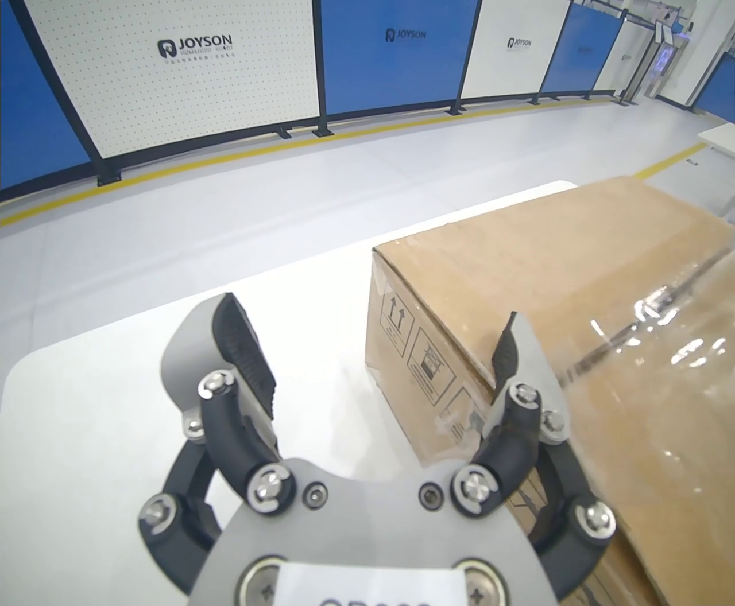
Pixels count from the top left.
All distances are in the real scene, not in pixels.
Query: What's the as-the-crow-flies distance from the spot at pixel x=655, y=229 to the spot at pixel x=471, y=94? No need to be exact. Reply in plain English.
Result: My estimate is 3.3 meters.
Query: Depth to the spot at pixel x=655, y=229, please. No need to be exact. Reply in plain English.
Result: It's roughly 0.2 meters from the lens.
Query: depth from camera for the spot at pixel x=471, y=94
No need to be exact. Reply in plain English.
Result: I'd say 2.7 meters.
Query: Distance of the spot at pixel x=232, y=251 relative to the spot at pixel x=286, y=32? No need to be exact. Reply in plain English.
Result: roughly 1.5 meters
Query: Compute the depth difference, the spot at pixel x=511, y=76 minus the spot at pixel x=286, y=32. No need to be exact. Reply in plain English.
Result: By about 1.1 meters.
